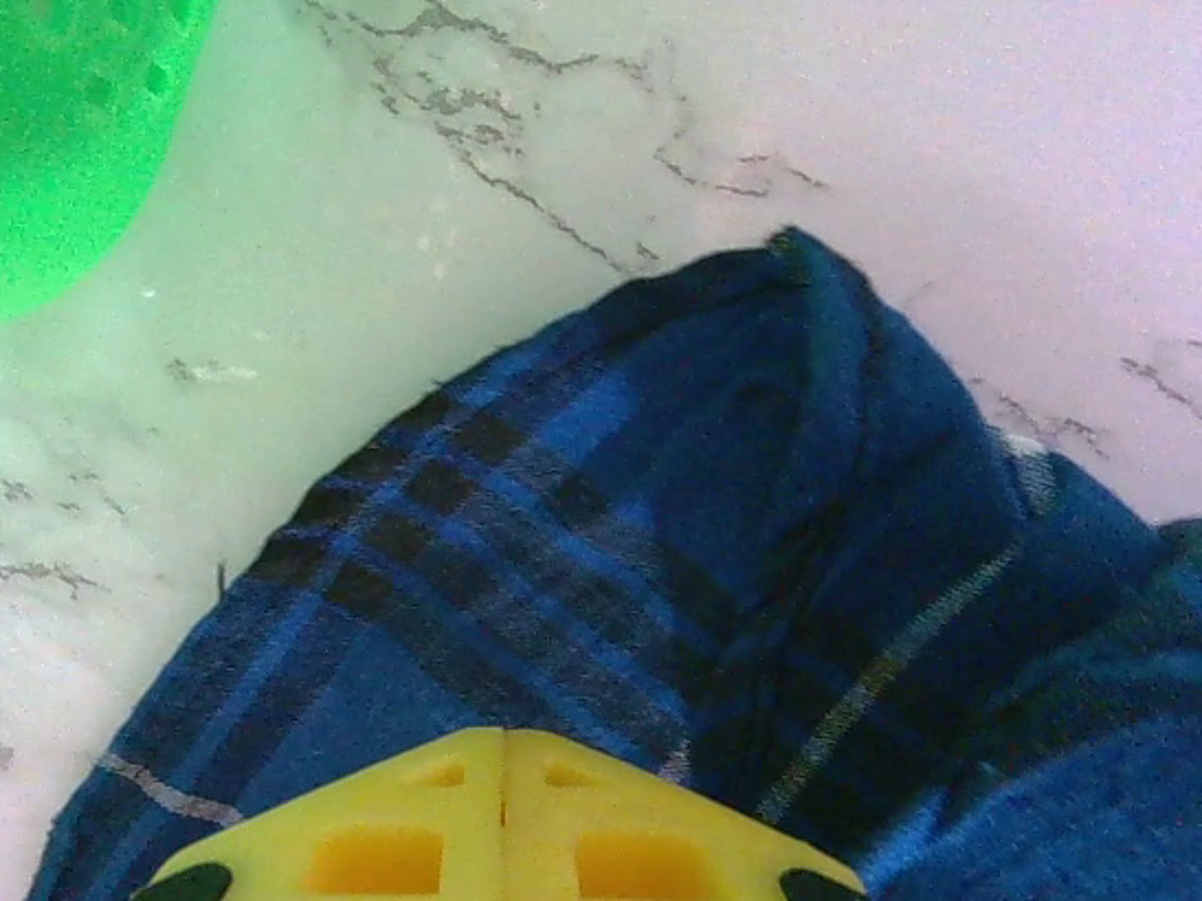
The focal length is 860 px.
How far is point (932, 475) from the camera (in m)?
0.098
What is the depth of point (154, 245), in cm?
11.0
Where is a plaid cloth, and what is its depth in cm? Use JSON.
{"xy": [710, 535], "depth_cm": 10.5}
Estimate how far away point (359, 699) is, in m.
0.115
